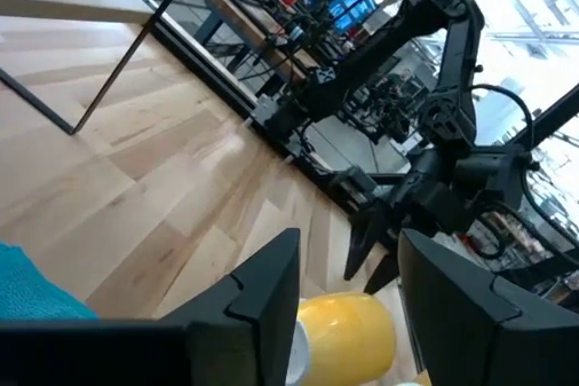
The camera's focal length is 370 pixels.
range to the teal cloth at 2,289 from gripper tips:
0.216 meters
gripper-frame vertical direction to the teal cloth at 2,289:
down
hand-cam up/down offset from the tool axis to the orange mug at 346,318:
0.172 meters down
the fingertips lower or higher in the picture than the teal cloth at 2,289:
higher
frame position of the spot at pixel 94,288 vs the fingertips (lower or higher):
lower
